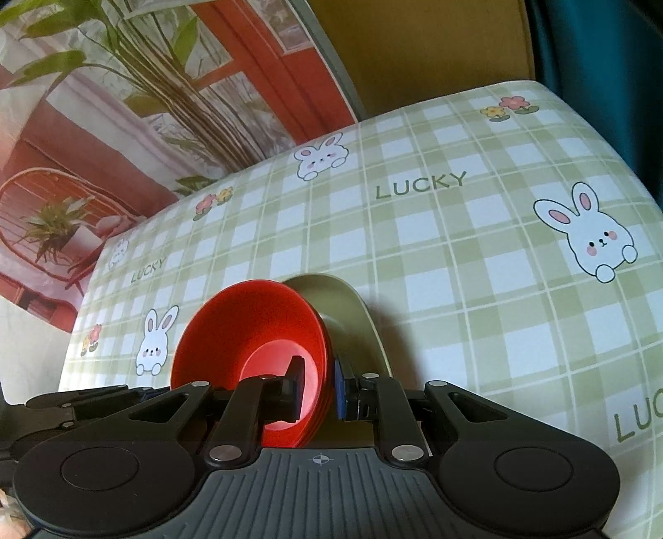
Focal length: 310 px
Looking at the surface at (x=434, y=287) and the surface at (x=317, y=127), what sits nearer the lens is the surface at (x=434, y=287).
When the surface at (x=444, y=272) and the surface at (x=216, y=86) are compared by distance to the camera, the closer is the surface at (x=444, y=272).
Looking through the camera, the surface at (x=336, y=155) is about 37cm away.
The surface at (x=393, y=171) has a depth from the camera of 31cm.
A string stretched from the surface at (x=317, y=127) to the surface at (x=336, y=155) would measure 11cm.
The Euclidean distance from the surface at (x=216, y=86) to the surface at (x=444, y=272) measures 40cm.
